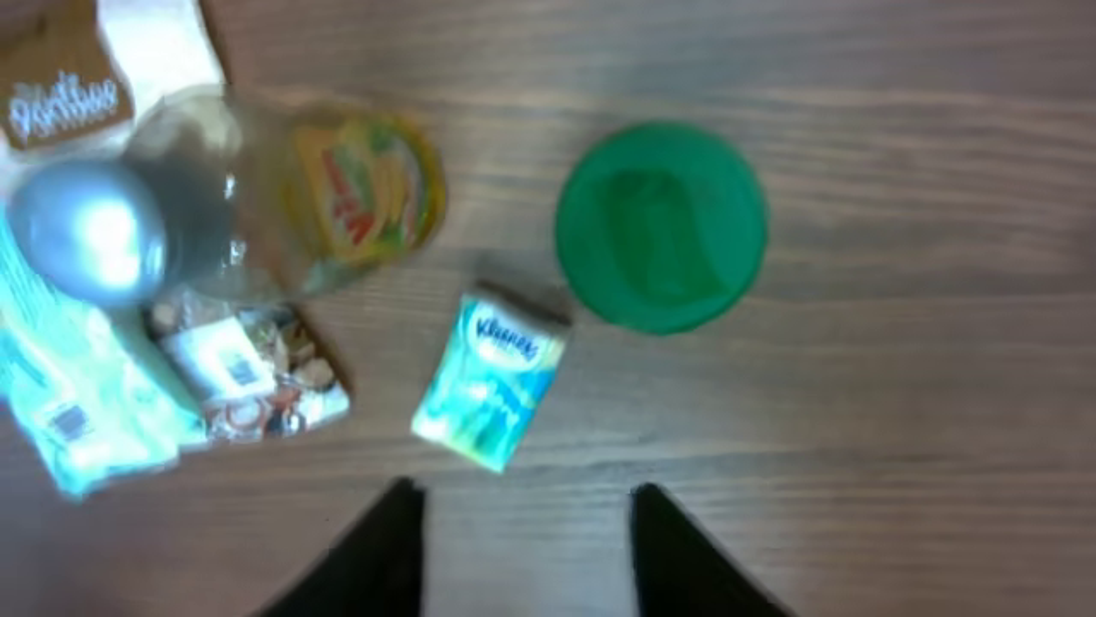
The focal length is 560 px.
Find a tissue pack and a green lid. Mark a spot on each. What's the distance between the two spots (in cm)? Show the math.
Tissue pack: at (492, 381), depth ≈ 25.0 cm
Green lid: at (661, 223), depth ≈ 16.7 cm
Difference across the image ≈ 8.3 cm
Depth difference = 25.0 − 16.7 = 8.3 cm
Distance = √(difference across the image² + depth difference²) = √(8.3² + 8.3²) = 11.7 cm
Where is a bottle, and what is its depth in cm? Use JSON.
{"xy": [257, 216], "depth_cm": 13.0}
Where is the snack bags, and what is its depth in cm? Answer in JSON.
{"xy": [103, 395], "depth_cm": 24.4}
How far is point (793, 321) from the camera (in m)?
0.25
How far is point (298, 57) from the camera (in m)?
0.25
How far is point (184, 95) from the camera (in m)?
0.25
